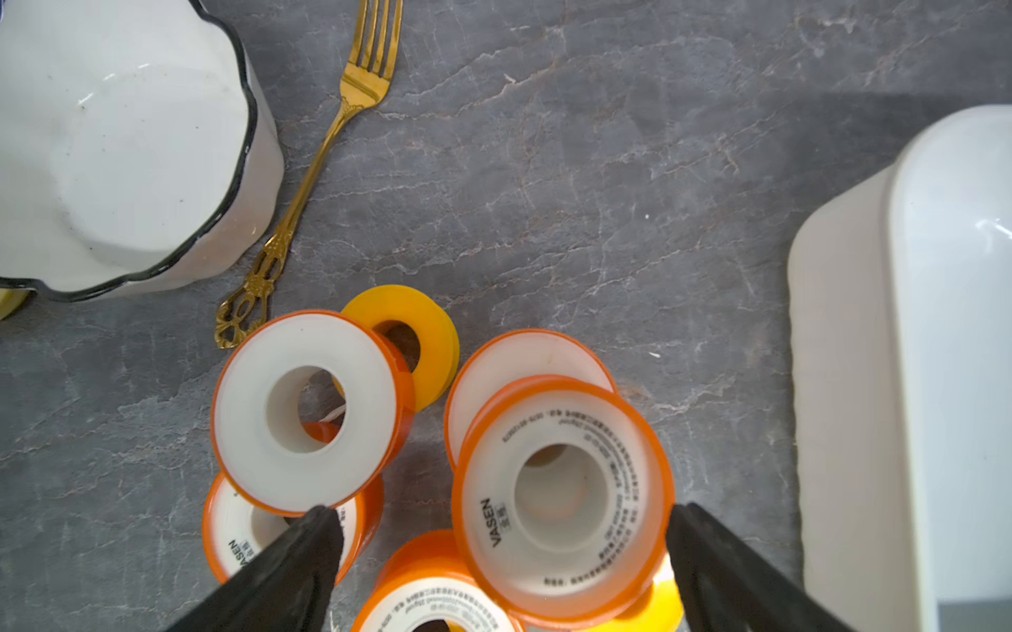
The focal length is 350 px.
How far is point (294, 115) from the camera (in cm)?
19.7
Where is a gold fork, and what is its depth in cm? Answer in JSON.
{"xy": [367, 77], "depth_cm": 19.7}
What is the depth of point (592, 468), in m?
0.127
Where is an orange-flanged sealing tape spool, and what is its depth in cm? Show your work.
Location: (290, 472)
Opposite edges: (235, 349), (379, 473)
Size in pixels = sqrt((379 - 235)^2 + (473 - 349)^2) = 190 px
Physical size ≈ 7.1 cm
Depth = focal length * physical size / size in pixels = 350 * 7.1 / 190 = 13.1 cm
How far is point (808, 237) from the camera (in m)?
0.178
